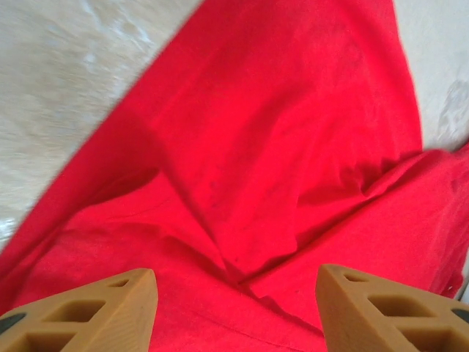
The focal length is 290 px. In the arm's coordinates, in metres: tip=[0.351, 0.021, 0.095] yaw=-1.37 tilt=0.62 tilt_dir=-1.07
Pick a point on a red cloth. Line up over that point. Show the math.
Red cloth: pixel (261, 159)
Where the gripper would land: (157, 207)
Offset right in the picture ≈ 0.071 m
Offset up in the picture ≈ 0.016 m
Picture right, in the arm's axes = (cos(yaw), sin(yaw)) = (cos(-1.37), sin(-1.37)) = (0.199, -0.980)
Picture up, in the arm's axes = (-sin(yaw), cos(yaw)) = (0.980, 0.199)
Move = offset right * picture right + offset up * picture up = 0.071 * (0.199, -0.980) + 0.016 * (0.980, 0.199) = (0.030, -0.066) m
Goal = tip + move = (0.351, 0.021) + (0.030, -0.066) = (0.381, -0.045) m
Length of the move = sqrt(0.030^2 + (-0.066)^2) = 0.072 m
Lined up to begin with (within 0.02 m)? 0.072 >= 0.02, so no
